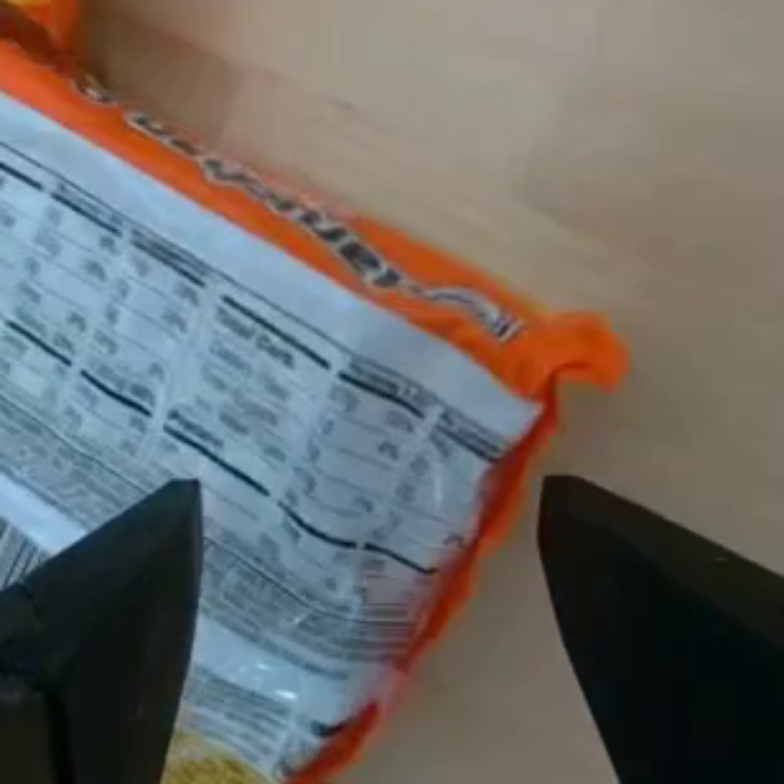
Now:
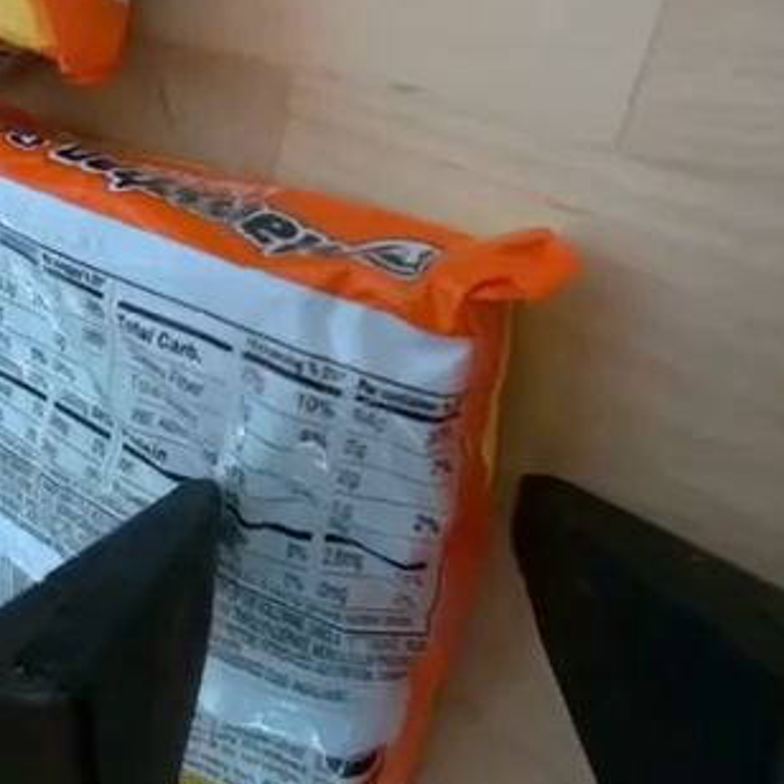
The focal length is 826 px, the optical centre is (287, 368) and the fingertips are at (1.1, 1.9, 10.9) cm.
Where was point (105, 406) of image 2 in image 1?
[155, 386]
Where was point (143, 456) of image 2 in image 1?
[193, 442]
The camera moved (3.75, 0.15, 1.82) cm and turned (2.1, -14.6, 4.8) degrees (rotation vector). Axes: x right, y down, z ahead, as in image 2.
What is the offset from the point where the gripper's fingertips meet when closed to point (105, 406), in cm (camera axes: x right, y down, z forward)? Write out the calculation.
Same point in image 1: (155, 386)
Lens distortion: small
With the camera's turn undone = (155, 386) rotated by (-2.1, 14.6, -4.8) degrees = (370, 418)
Shift in x = 370 - 105 = 265 px
Pixels from centre = 370 - 287 = 83 px
Depth = (focal length · move right - pixels from centre · move ahead) / shift = (826 · 3.75 - 83 · 1.82) / 265 = (3097.5 - 151.06) / 265 = 2946.44 / 265 = 11.1 cm
Right of the camera = (x - centre x) · depth / focal length = (105 - 287) · 11.1 / 826 = -2.4 cm
Down from the camera = (y - centre y) · depth / focal length = (406 - 368) · 11.1 / 826 = 0.5 cm
Offset = (right, down, depth) - fingertips = (-2.4, 0.5, 11.1) - (1.1, 1.9, 10.9) = (-3.5, -1.4, 0.2) cm
If I closed now, would that point be between the fingertips? maybe
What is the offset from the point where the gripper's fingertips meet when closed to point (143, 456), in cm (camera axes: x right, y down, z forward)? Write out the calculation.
Same point in image 1: (193, 442)
Lens distortion: small
With the camera's turn undone = (193, 442) rotated by (-2.1, 14.6, -4.8) degrees = (412, 472)
Shift in x = 412 - 143 = 269 px
Pixels from centre = 412 - 287 = 125 px
Depth = (focal length · move right - pixels from centre · move ahead) / shift = (826 · 3.75 - 125 · 1.82) / 269 = (3097.5 - 227.5) / 269 = 2870 / 269 = 10.7 cm
Right of the camera = (x - centre x) · depth / focal length = (143 - 287) · 10.7 / 826 = -1.9 cm
Down from the camera = (y - centre y) · depth / focal length = (456 - 368) · 10.7 / 826 = 1.1 cm
Offset = (right, down, depth) - fingertips = (-1.9, 1.1, 10.7) - (1.1, 1.9, 10.9) = (-3.0, -0.8, -0.2) cm
If I closed now, would that point be between the fingertips? maybe
